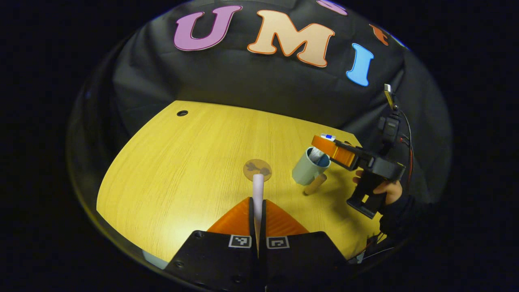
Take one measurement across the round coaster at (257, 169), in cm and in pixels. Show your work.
True size ≈ 8.7 cm
Opposite edges: (242, 169), (271, 170)
Size in pixels = √((271 - 242)² + (170 - 169)²) = 29 px
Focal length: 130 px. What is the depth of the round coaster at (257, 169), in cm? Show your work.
Distance from the camera = focal length × true size / size in pixels = 130 × 8.7 / 29 = 39.0 cm
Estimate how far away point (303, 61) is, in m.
0.41
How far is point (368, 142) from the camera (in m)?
0.65
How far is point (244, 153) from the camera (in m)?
0.42
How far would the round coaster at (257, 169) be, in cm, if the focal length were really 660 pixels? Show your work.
Distance from the camera = focal length × true size / size in pixels = 660 × 8.7 / 29 = 198.0 cm
